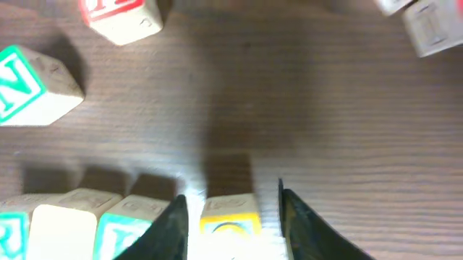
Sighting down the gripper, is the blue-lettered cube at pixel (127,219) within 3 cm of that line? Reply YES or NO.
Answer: NO
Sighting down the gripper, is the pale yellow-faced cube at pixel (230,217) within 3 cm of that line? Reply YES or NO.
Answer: YES
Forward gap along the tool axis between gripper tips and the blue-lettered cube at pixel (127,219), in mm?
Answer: 12 mm
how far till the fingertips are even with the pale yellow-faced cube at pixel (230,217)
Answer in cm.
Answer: 1.2 cm
